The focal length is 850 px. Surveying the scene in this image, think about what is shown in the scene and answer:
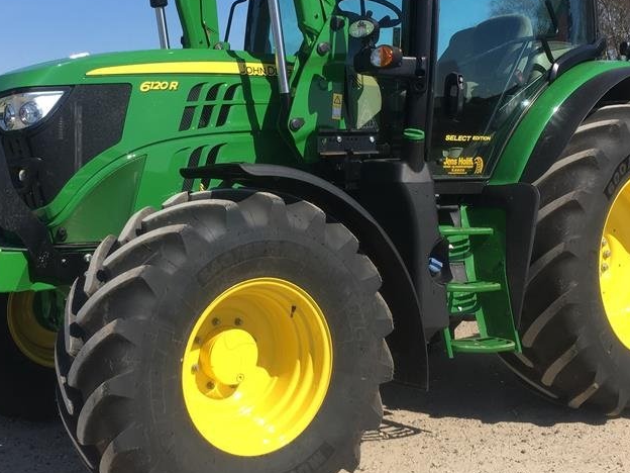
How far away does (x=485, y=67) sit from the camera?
14.9 feet

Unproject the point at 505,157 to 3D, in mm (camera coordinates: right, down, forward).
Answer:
(1002, -419, 4499)

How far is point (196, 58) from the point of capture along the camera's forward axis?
12.6ft

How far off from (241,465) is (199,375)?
1.32 feet

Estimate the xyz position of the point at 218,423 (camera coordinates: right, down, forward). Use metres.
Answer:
(-0.38, 0.74, 3.37)

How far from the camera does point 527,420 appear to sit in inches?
180

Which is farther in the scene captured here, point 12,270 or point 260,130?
point 260,130

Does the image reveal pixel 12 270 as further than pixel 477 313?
No

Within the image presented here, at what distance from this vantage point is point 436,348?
559 cm

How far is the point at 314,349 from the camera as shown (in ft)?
11.6

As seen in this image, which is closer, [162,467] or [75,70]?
[162,467]

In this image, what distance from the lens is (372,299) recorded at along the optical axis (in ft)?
11.6

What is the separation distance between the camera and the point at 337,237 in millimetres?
3476

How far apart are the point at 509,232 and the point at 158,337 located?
80.1 inches

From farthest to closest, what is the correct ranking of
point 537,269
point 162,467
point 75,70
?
1. point 537,269
2. point 75,70
3. point 162,467

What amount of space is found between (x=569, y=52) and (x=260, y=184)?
2206 millimetres

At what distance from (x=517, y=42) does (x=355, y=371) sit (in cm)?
218

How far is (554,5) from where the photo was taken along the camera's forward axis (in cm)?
487

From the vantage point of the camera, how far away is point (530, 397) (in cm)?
495

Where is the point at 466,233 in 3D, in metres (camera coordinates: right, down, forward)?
(0.76, -0.01, 4.29)

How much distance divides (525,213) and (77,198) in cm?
217

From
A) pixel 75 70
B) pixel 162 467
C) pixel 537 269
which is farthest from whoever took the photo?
pixel 537 269

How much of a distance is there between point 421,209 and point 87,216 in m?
1.52
